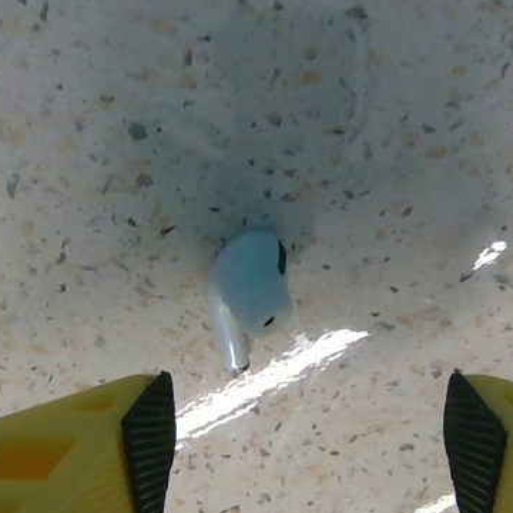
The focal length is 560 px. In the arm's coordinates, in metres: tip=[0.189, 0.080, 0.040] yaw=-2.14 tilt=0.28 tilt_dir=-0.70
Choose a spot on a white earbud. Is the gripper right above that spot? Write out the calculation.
White earbud: pixel (250, 301)
Spot straight below the gripper: (303, 326)
Gap right in the image ~ -0.012 m
Gap up in the image ~ 0.009 m
Image right, in the arm's axes = (cos(yaw), sin(yaw)) = (cos(-2.14), sin(-2.14)) = (-0.539, -0.842)
Image up, in the arm's axes = (-sin(yaw), cos(yaw)) = (0.842, -0.539)
Move = gap right * image right + gap up * image up = -0.012 * (-0.539, -0.842) + 0.009 * (0.842, -0.539) = (0.014, 0.005) m
Target = tip + move = (0.189, 0.080) + (0.014, 0.005) = (0.203, 0.085) m
Distance to move = sqrt(0.014**2 + 0.005**2) = 0.015 m
Lined up (within 0.02 m)? 0.015 < 0.02, so yes
